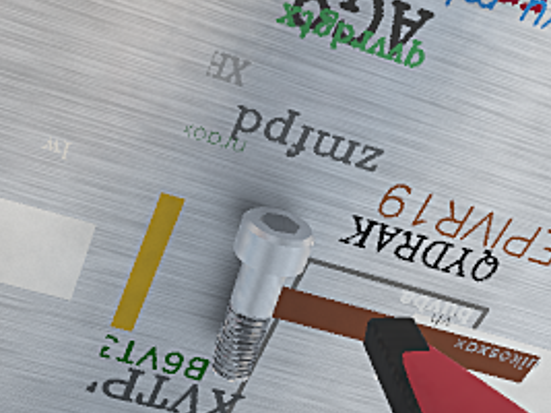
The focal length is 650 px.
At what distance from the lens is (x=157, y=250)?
0.764 ft

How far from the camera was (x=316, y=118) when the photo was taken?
0.724 feet

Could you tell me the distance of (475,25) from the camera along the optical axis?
217 millimetres

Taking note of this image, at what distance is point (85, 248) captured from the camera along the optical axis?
0.227m

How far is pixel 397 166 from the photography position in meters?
0.235

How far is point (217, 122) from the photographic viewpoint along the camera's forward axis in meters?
0.214

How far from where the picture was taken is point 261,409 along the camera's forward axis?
0.912 feet

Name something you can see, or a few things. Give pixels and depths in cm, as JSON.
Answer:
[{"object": "bolt", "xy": [258, 286], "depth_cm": 22.4}]

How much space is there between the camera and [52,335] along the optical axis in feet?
0.793
